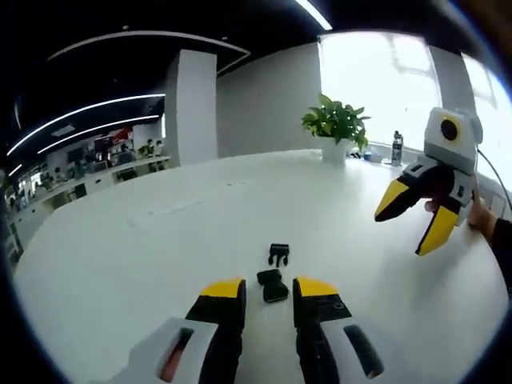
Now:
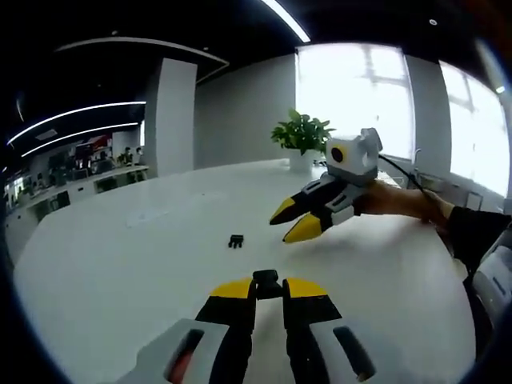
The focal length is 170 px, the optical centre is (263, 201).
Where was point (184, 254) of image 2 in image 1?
[203, 275]
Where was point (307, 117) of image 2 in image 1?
[339, 103]
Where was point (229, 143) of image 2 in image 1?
[253, 133]
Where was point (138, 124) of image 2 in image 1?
[158, 116]
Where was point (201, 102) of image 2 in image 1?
[222, 93]
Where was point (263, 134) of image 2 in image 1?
[290, 124]
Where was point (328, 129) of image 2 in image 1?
[362, 117]
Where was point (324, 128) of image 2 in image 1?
[357, 116]
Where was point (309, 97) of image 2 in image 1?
[335, 86]
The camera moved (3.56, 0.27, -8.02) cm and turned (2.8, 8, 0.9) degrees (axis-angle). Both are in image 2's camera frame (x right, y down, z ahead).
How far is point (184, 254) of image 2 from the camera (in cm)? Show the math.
Same point in image 1: (203, 275)
Lens distortion: too large to triangulate
Estimated depth ≈ 20.5 cm
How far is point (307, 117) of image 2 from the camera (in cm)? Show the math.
Same point in image 1: (339, 103)
Lens distortion: too large to triangulate
Estimated depth ≈ 91.2 cm
